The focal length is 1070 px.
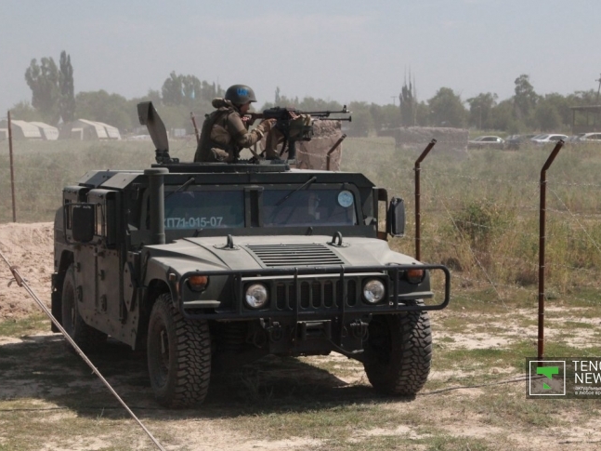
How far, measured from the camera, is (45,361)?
953cm

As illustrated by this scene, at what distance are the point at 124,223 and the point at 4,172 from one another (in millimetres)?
20181

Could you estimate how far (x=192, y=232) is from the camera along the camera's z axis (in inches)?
315

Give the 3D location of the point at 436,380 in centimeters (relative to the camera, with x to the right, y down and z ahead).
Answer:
(106, 122, 838)

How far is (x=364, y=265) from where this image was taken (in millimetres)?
7288

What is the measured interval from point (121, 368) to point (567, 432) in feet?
13.4

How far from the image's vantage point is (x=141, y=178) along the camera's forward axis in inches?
318

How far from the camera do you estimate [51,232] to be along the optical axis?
15831 millimetres

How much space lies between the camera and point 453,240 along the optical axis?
14621 millimetres

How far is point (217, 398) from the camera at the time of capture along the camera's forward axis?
786cm

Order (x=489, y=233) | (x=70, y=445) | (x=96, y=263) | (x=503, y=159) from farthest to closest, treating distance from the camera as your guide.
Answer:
(x=503, y=159) → (x=489, y=233) → (x=96, y=263) → (x=70, y=445)

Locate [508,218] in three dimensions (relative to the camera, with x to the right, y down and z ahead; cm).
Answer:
(285, -9, 1464)

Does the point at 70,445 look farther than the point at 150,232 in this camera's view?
No

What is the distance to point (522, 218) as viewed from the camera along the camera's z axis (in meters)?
16.3

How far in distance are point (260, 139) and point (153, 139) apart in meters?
0.95

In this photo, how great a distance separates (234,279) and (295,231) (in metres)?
1.27

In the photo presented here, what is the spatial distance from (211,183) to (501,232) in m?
7.11

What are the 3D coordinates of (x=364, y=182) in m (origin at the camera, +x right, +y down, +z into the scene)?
(0.51, -0.34, 8.45)

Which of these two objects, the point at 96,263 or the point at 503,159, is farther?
the point at 503,159

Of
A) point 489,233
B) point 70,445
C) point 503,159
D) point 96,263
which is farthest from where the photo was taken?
point 503,159

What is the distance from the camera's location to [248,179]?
8.19 m

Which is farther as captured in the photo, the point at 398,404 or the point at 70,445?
the point at 398,404

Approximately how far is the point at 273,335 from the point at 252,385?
2.63 feet
